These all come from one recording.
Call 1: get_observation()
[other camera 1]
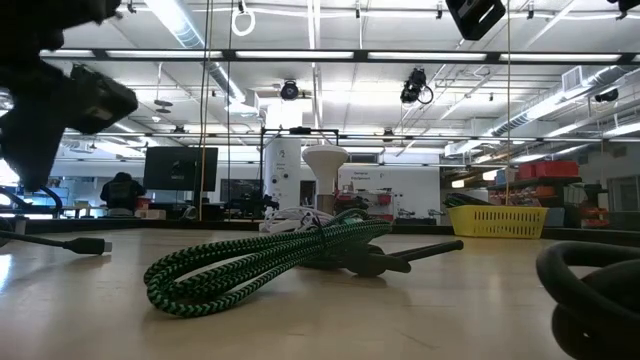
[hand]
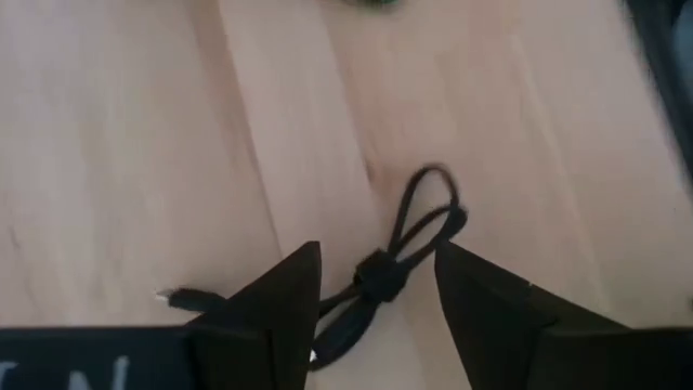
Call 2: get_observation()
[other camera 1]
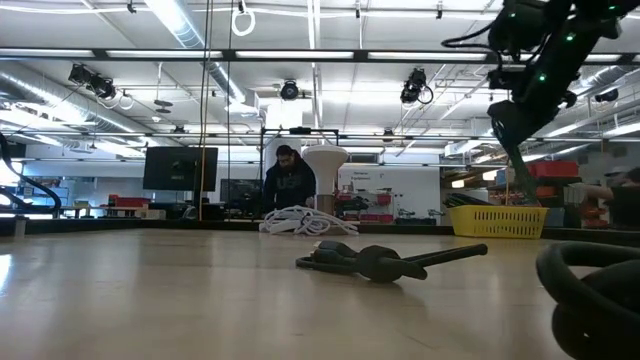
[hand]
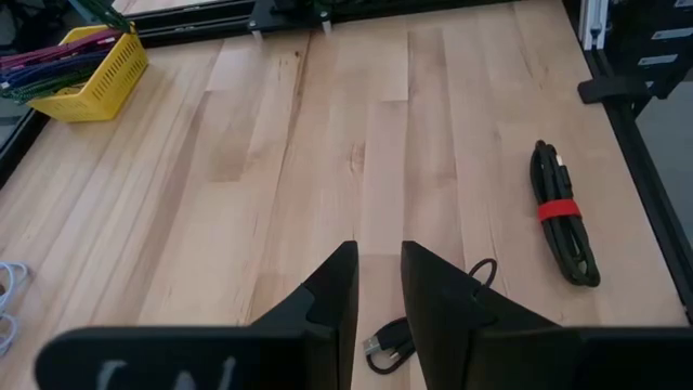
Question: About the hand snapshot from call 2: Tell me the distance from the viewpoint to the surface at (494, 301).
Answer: 6.8 cm.

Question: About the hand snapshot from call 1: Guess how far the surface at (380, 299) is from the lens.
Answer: 15.5 cm.

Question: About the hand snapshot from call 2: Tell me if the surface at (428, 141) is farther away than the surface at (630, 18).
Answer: No.

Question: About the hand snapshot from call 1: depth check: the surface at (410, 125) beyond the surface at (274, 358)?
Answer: Yes.

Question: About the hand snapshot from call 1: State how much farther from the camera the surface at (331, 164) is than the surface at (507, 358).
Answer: 9.7 cm.

